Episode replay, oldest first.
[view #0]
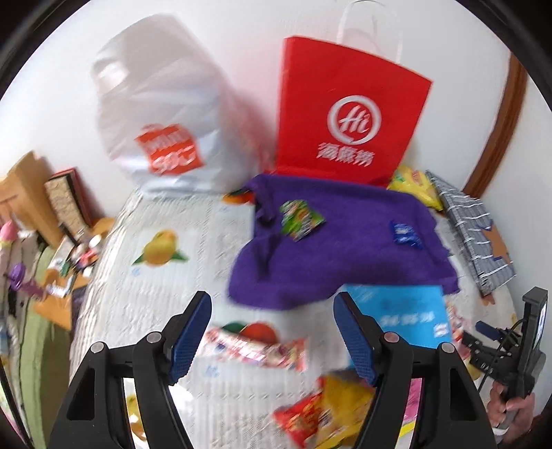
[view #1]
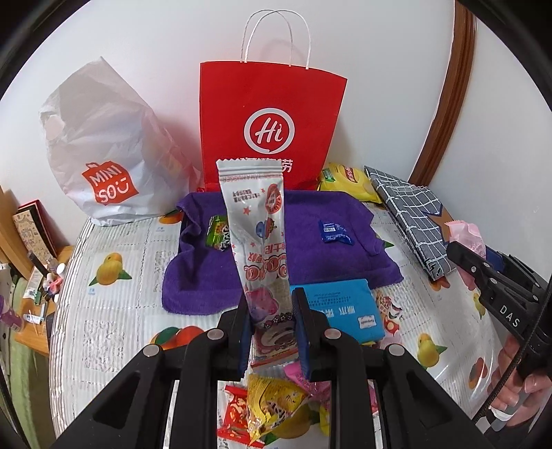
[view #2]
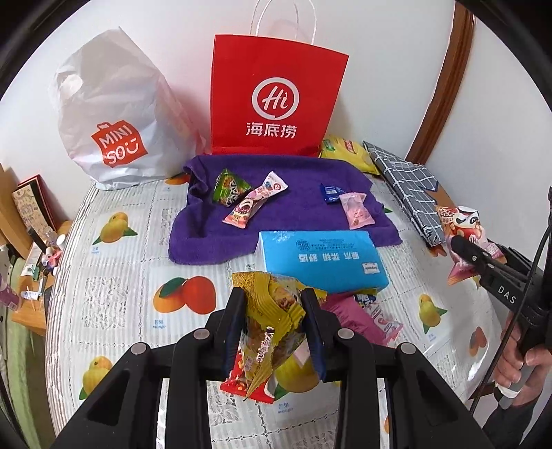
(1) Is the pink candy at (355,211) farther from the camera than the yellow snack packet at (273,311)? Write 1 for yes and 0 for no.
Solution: 1
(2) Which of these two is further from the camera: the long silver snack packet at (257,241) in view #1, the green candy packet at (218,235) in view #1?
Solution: The green candy packet
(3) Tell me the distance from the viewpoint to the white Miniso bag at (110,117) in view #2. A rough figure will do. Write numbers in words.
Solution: Two hundred ten millimetres
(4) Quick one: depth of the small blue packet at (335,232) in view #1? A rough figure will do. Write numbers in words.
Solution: Three hundred sixty-seven millimetres
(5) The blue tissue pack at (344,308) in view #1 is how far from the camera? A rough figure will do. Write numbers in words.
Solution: Two hundred twenty-eight millimetres
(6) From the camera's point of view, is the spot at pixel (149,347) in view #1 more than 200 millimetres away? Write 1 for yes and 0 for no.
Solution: 0
